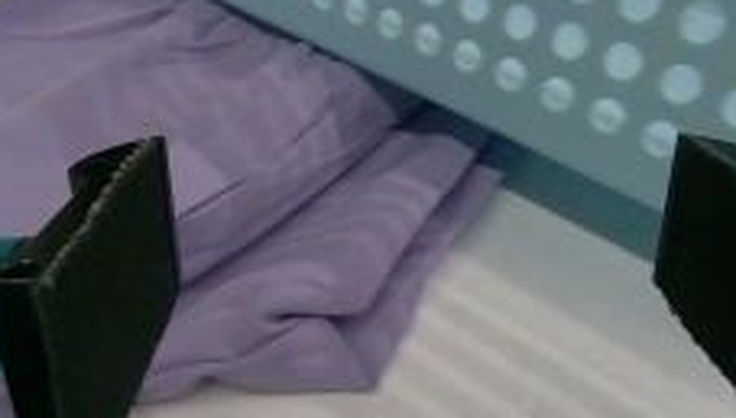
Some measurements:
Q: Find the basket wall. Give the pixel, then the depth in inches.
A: (714, 11), 6.2 inches
